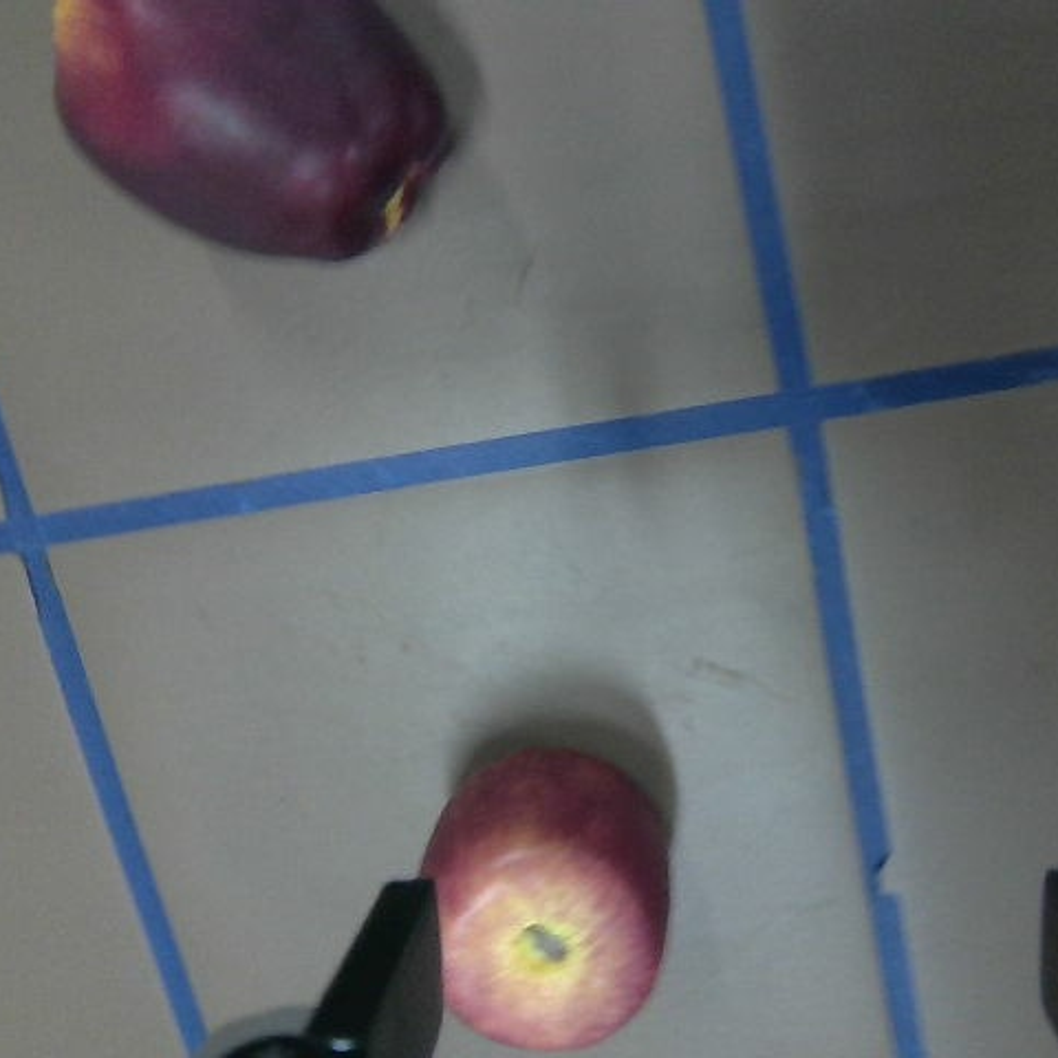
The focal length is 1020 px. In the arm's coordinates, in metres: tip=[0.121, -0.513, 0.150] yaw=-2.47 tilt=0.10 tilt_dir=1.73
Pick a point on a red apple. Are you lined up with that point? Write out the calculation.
Red apple: at (547, 924)
Going straight down, the gripper lands at: (725, 624)
Offset right in the image ~ -0.048 m
Offset up in the image ~ -0.065 m
Image right, in the arm's axes = (cos(yaw), sin(yaw)) = (cos(-2.47), sin(-2.47)) = (-0.783, -0.622)
Image up, in the arm's axes = (-sin(yaw), cos(yaw)) = (0.622, -0.783)
Move = offset right * image right + offset up * image up = -0.048 * (-0.783, -0.622) + (-0.065) * (0.622, -0.783) = (-0.003, 0.081) m
New position = tip + move = (0.121, -0.513) + (-0.003, 0.081) = (0.118, -0.432) m
Length of the move = sqrt((-0.003)**2 + 0.081**2) = 0.081 m
Lined up (within 0.02 m)? 0.081 >= 0.02, so no
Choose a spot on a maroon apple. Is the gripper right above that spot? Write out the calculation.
Maroon apple: at (254, 124)
Going straight down, the gripper lands at: (725, 624)
Offset right in the image ~ -0.103 m
Offset up in the image ~ 0.134 m
Image right, in the arm's axes = (cos(yaw), sin(yaw)) = (cos(-2.47), sin(-2.47)) = (-0.783, -0.622)
Image up, in the arm's axes = (-sin(yaw), cos(yaw)) = (0.622, -0.783)
Move = offset right * image right + offset up * image up = -0.103 * (-0.783, -0.622) + 0.134 * (0.622, -0.783) = (0.164, -0.041) m
New position = tip + move = (0.121, -0.513) + (0.164, -0.041) = (0.285, -0.554) m
Length of the move = sqrt(0.164**2 + (-0.041)**2) = 0.169 m
Lined up (within 0.02 m)? 0.169 >= 0.02, so no
